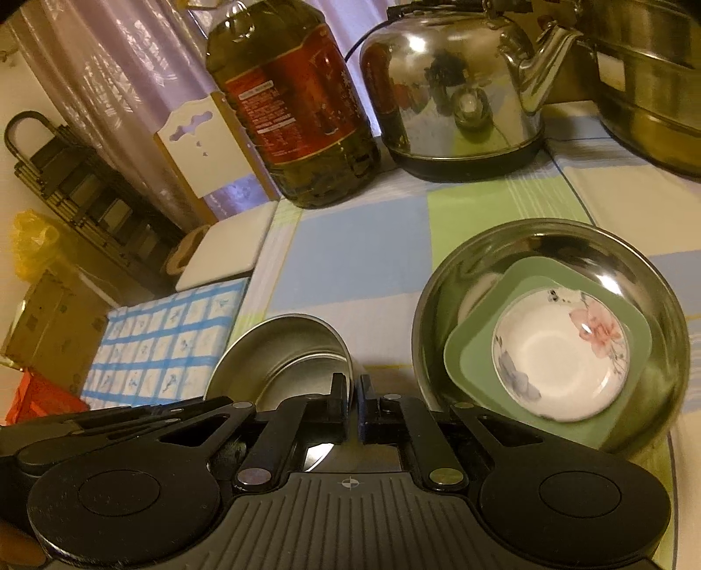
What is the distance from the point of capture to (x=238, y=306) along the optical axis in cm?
86.9

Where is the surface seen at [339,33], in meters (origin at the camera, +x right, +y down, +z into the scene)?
(-0.039, -1.104, 1.000)

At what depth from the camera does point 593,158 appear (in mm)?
296

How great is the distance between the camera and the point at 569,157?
0.314 meters

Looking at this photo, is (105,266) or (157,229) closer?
(105,266)

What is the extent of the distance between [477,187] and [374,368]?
0.800ft

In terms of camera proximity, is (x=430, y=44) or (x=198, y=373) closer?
(x=430, y=44)

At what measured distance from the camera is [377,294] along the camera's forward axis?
1.012ft

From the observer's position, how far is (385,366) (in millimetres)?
259

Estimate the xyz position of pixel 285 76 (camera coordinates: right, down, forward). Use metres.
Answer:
(-0.069, -0.247, 0.288)

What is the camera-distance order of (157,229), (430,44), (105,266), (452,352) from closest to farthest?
(452,352)
(430,44)
(105,266)
(157,229)

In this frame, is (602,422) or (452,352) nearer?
(602,422)

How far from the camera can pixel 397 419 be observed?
0.305 feet

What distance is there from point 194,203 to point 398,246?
1.305 m

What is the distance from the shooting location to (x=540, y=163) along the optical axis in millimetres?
330

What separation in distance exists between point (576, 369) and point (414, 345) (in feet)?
0.403

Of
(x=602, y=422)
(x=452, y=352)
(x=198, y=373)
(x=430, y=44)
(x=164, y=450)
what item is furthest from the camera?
(x=198, y=373)

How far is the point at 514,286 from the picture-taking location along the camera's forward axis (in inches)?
9.70

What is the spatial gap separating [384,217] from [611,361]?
284 mm

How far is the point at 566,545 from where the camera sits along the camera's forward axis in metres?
0.033

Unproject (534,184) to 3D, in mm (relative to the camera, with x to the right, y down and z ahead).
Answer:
(213, -138, 315)

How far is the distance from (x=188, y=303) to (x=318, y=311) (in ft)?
2.612

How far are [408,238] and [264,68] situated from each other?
0.808ft
